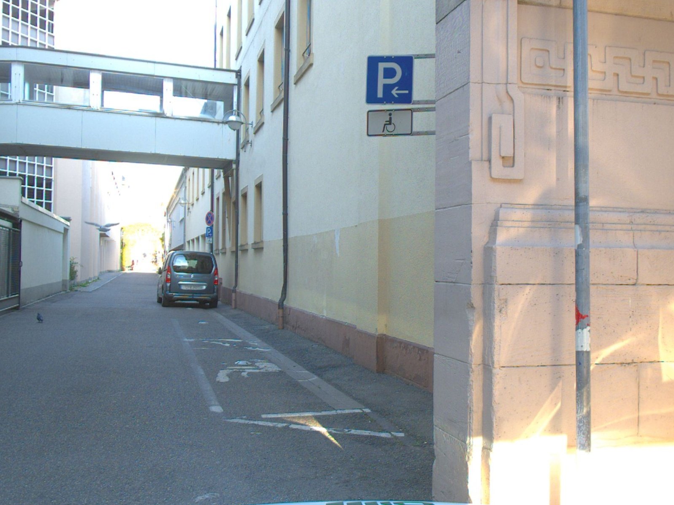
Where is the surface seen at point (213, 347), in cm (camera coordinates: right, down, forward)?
(-196, 143, 1087)

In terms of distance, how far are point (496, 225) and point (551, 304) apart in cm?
41

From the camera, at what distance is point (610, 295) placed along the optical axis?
3.11 metres

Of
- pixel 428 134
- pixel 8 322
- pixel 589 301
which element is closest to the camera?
pixel 589 301

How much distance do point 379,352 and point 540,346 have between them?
5.09m

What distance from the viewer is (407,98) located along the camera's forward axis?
5910 mm

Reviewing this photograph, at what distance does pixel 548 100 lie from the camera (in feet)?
10.4

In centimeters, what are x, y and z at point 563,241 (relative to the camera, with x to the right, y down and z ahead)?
(102, -4, 307)

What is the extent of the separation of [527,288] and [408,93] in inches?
127

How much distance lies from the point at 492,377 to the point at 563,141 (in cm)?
109

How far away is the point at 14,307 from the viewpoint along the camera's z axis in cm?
1770

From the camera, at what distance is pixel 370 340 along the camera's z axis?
832 centimetres

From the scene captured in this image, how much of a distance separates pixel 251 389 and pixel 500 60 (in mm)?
4924

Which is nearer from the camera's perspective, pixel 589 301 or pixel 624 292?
pixel 589 301

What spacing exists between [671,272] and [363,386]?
14.9ft

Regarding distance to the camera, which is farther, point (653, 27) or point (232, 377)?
point (232, 377)

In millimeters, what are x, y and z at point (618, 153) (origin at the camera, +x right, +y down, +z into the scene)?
(1340, -450, 3232)

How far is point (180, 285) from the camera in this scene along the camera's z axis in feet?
71.9

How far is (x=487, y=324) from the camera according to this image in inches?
120

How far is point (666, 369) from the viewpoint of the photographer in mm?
3173

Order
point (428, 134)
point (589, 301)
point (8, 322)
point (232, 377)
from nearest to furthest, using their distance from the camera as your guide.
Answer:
point (589, 301) → point (428, 134) → point (232, 377) → point (8, 322)

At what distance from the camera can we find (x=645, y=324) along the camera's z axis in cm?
314

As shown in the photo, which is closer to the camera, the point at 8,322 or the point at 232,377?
the point at 232,377
